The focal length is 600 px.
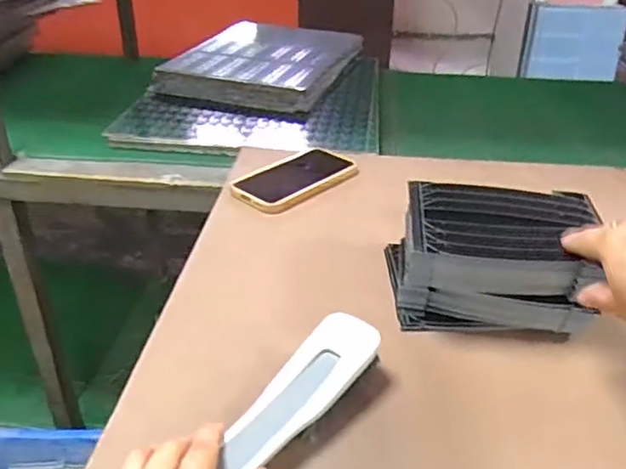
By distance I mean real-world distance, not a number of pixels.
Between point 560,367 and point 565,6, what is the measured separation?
7.607 ft

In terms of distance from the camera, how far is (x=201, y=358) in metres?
0.49

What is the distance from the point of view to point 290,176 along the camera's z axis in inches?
29.60

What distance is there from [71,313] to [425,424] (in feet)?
5.32

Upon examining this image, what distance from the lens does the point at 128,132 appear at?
948mm

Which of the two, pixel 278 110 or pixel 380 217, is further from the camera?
pixel 278 110

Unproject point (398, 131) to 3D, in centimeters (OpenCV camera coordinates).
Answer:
(14.7, -17.7, 103.5)

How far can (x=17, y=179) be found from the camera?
86.7cm

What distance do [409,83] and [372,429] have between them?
95.8 cm

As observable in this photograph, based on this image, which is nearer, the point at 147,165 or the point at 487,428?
the point at 487,428

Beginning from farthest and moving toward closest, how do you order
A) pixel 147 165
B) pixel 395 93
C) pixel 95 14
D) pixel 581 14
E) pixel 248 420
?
1. pixel 581 14
2. pixel 95 14
3. pixel 395 93
4. pixel 147 165
5. pixel 248 420

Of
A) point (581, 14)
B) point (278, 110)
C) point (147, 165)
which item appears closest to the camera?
point (147, 165)

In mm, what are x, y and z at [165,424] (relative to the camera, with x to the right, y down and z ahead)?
(-105, 135, 427)

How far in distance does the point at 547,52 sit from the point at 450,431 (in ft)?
7.86

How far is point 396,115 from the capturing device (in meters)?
1.09

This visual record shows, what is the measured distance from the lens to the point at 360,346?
1.479 feet

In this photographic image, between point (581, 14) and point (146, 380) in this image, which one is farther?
point (581, 14)

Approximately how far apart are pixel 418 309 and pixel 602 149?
0.69 metres

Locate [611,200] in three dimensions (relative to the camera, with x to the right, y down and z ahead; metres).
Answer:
(0.372, -0.043, 0.752)

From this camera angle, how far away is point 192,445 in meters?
0.37

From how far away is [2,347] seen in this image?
1593 millimetres

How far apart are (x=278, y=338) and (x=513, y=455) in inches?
7.92

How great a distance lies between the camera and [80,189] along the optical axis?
2.814 ft
